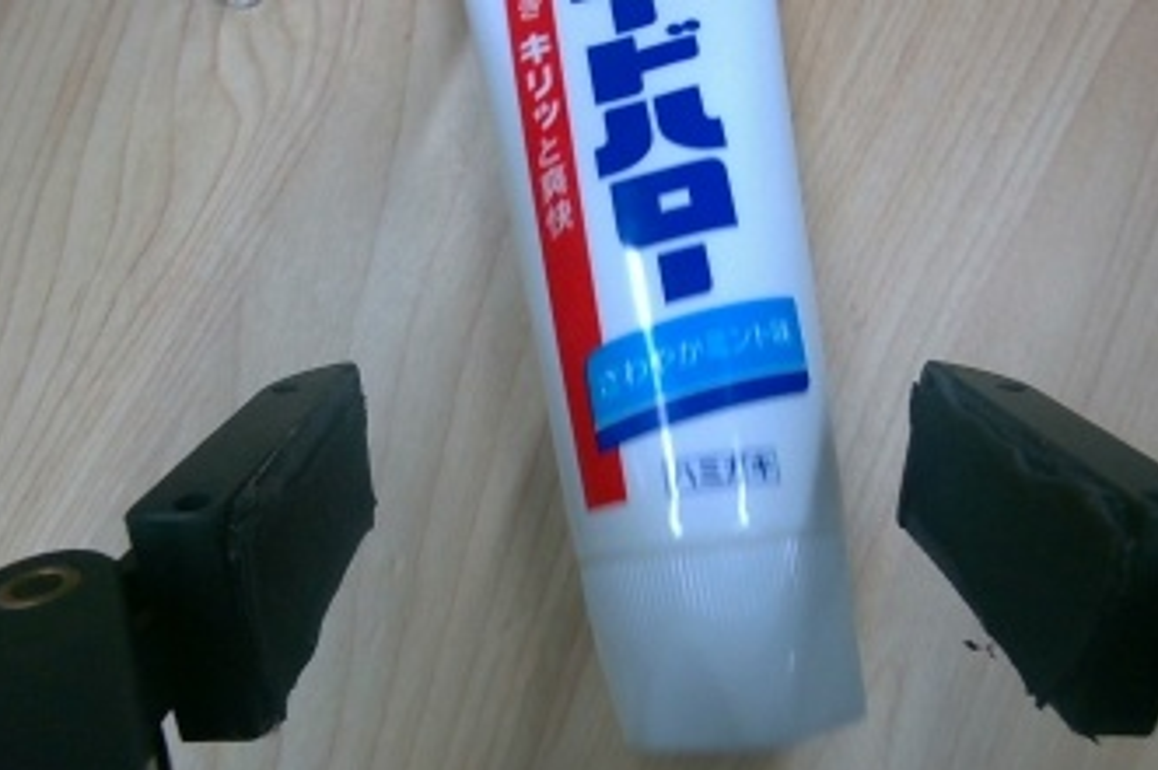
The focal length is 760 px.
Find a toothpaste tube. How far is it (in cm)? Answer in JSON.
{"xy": [666, 351], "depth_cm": 10.8}
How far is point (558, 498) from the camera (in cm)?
13.6
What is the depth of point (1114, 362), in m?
0.132
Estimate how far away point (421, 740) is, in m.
0.134
